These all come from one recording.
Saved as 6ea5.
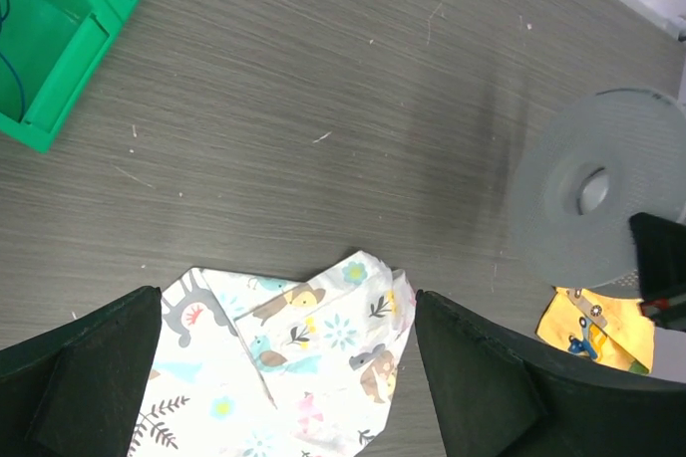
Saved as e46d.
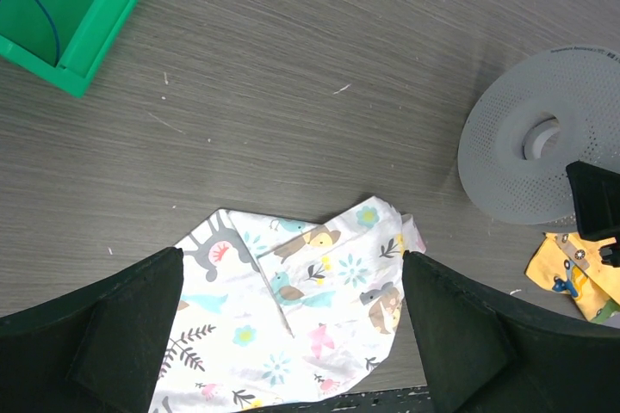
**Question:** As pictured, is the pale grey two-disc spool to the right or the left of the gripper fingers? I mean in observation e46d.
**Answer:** right

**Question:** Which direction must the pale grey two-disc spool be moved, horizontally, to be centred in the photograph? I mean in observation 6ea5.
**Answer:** left

